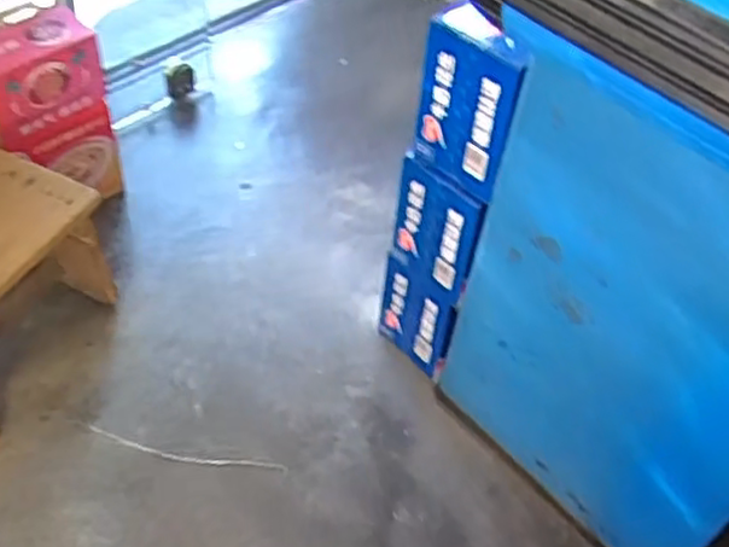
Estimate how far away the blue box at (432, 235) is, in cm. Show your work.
Endpoints: (404, 156), (458, 297)
Real span: about 20.3 cm
Apparent span = sqrt((458 - 404)^2 + (297 - 156)^2) = 151 px
Focal length: about 830 px
Distance = focal length * real span / apparent span = 830 * 20.3 / 151 = 111.6 cm
